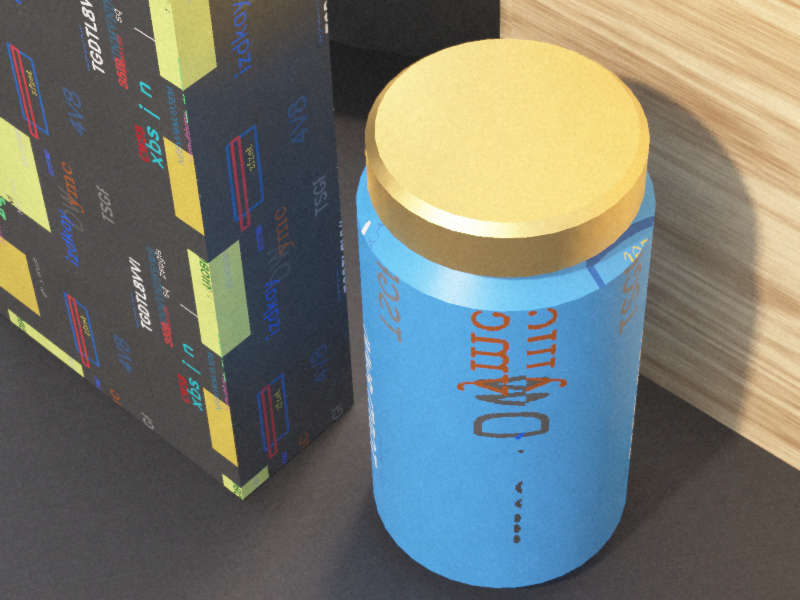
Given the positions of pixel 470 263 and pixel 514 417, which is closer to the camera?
pixel 470 263

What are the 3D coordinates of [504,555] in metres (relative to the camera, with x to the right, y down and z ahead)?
(0.023, 0.057, 0.445)

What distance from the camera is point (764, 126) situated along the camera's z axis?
1.367 ft

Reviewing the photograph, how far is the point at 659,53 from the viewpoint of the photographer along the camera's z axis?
42.5 cm

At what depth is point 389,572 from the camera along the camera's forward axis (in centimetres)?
46.5

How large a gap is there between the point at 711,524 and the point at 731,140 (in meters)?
0.10

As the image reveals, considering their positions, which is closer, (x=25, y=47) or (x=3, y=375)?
(x=25, y=47)

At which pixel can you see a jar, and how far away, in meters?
[503,306], 0.382 meters

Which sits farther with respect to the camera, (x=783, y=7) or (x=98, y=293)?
(x=98, y=293)

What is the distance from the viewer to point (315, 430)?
48.9 centimetres

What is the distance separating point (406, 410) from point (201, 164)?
69 millimetres

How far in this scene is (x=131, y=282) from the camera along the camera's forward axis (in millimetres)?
449

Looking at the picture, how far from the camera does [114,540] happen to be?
0.47 meters

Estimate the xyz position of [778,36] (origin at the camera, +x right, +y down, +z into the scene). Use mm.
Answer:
(75, -53, 398)

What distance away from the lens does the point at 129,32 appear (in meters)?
0.38

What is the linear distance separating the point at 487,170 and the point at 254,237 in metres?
0.07

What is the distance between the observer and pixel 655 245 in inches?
18.36

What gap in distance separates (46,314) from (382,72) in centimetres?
13.5
